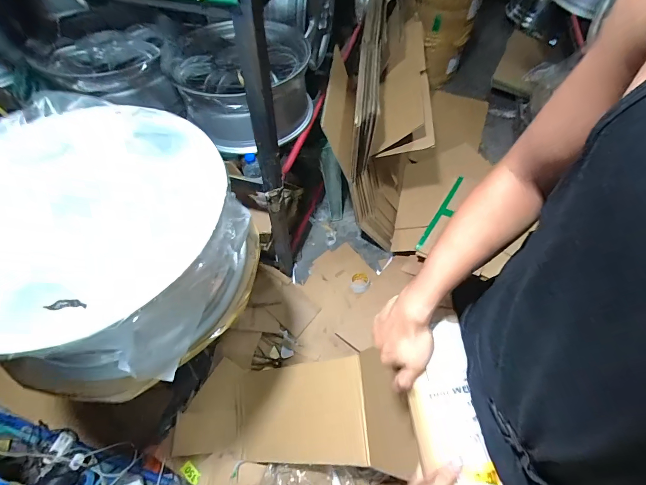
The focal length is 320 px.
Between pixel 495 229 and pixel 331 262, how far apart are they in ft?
4.06

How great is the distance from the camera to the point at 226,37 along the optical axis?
3.934 ft

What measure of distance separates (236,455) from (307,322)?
22.40 inches

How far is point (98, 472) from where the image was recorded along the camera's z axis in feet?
3.41

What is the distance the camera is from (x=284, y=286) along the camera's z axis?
1543 mm

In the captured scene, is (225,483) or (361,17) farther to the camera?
(361,17)

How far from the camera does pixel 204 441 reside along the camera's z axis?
46.18 inches

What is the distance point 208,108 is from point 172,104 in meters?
0.35

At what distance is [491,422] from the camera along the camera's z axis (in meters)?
0.40

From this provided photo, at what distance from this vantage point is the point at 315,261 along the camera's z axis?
1593 mm

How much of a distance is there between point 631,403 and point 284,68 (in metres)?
1.10

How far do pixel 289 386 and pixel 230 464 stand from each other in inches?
12.99

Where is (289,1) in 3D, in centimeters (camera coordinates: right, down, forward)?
(-11.8, -83.5, 111.9)

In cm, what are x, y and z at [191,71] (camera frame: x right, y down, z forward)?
(-42.6, -55.2, 104.5)

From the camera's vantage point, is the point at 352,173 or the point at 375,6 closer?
the point at 352,173

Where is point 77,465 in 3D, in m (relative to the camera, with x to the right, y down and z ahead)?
(-0.777, 0.704, 1.022)

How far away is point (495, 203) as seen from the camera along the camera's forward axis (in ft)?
1.31

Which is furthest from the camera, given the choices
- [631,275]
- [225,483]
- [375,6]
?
[375,6]

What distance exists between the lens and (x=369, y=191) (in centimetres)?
164.9

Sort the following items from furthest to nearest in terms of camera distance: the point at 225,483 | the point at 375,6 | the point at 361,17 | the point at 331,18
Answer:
the point at 375,6
the point at 361,17
the point at 331,18
the point at 225,483

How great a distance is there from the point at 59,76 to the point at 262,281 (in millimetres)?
1039

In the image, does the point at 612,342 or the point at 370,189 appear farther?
the point at 370,189

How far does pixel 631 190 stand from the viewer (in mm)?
178
